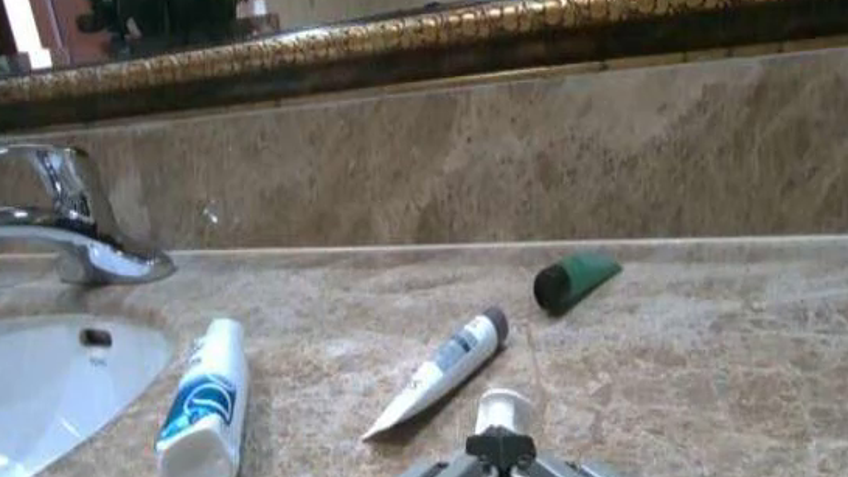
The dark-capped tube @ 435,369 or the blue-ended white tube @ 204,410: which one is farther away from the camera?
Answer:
dark-capped tube
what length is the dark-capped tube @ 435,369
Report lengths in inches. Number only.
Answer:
4.2
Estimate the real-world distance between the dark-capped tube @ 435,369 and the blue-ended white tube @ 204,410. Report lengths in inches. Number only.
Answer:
4.9
